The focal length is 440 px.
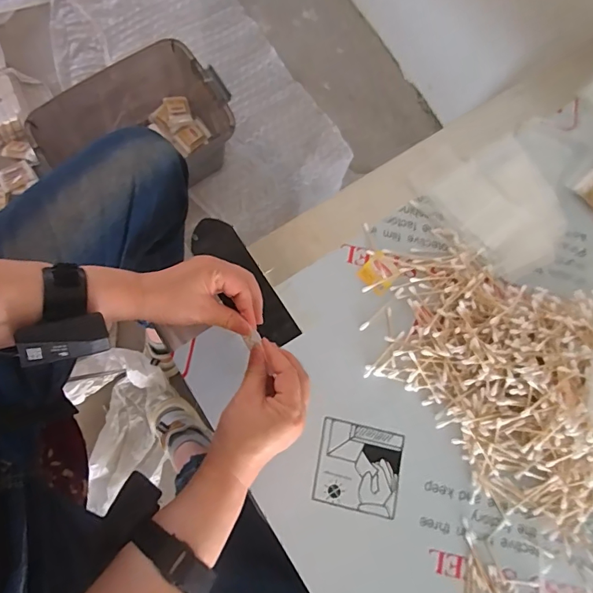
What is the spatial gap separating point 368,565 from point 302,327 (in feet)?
0.85

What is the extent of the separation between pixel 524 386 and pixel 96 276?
0.45 m

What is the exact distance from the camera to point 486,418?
518 mm

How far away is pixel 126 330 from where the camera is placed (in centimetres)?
88.7

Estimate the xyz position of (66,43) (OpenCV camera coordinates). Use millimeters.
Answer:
(-556, -612, 967)

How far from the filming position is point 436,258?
0.56 m

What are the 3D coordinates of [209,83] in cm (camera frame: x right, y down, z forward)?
(-17.6, -42.6, 83.6)

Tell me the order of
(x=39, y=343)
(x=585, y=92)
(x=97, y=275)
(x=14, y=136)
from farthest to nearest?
(x=14, y=136), (x=585, y=92), (x=97, y=275), (x=39, y=343)

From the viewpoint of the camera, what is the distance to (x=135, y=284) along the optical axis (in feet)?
1.30

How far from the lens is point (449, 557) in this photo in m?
0.52

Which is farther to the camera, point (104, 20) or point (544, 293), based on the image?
point (104, 20)

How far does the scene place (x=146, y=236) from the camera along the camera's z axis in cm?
55.0

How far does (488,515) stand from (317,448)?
0.20 meters

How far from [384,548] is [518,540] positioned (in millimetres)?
147

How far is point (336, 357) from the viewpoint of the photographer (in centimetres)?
52.8

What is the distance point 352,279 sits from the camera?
0.55 metres

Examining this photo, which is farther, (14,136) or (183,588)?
(14,136)

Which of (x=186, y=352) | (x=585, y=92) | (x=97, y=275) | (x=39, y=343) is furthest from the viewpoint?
(x=585, y=92)

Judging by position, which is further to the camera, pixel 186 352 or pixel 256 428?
pixel 186 352

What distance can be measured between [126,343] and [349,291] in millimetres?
553

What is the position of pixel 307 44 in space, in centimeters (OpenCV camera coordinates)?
(2.4, -62.6, 105.8)

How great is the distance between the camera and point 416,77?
3.574ft

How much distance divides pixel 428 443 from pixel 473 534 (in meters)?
0.10
